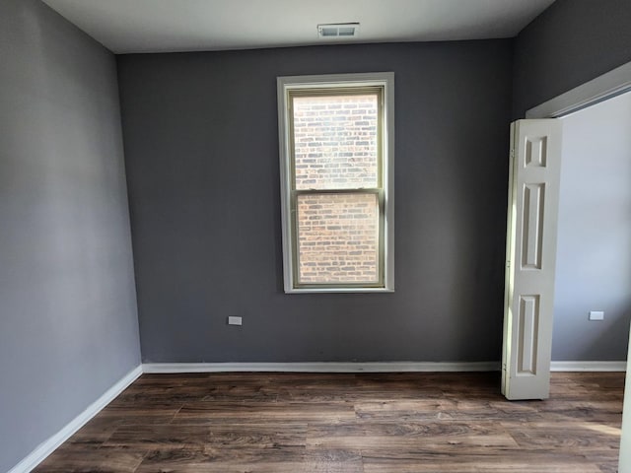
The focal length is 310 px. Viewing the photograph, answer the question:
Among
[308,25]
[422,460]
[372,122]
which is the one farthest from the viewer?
[372,122]

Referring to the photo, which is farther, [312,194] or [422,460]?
[312,194]

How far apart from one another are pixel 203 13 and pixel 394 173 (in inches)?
70.2

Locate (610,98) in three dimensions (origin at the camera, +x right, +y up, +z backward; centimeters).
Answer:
(167, 78, -175)

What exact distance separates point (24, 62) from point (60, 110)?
31 centimetres

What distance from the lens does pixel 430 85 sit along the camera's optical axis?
2506mm

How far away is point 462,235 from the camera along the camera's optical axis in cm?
262

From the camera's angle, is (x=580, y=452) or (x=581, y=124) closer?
(x=580, y=452)

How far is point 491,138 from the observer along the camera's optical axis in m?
2.52

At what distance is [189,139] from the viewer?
103 inches

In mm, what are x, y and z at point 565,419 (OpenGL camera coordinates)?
(1703, -1246, -2102)

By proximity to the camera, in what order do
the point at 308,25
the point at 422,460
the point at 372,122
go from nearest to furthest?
the point at 422,460 → the point at 308,25 → the point at 372,122

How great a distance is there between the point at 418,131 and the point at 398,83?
0.42 meters

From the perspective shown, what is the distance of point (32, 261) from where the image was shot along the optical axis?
1.81 meters

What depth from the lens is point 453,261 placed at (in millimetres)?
2641

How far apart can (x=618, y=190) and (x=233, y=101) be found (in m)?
3.30

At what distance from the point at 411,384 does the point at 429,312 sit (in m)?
0.61

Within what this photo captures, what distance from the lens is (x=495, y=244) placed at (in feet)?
8.58

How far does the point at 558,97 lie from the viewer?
6.61 feet

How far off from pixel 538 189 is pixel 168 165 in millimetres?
2886

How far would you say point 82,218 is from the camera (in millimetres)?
2193

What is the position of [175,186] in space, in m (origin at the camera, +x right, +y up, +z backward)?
(-1.21, 0.43, -2.67)

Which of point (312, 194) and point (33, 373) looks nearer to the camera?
point (33, 373)
